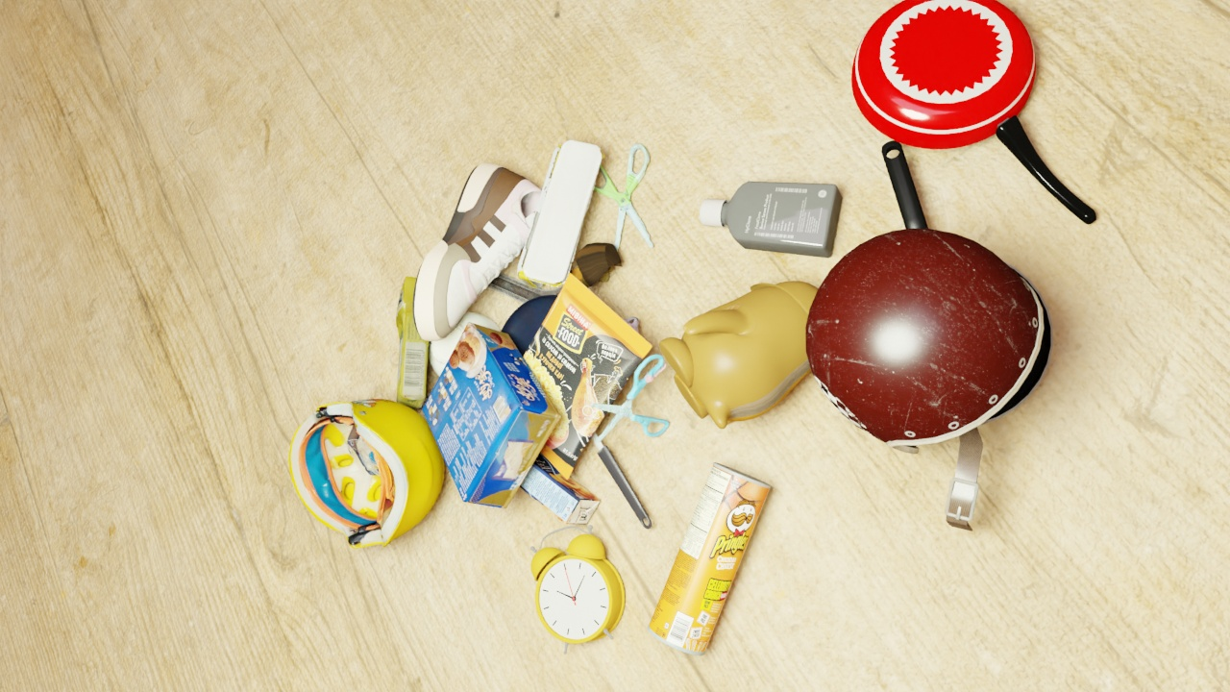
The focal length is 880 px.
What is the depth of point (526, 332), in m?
1.173
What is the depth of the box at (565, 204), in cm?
124.7
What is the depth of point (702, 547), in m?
1.022
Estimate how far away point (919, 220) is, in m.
1.007
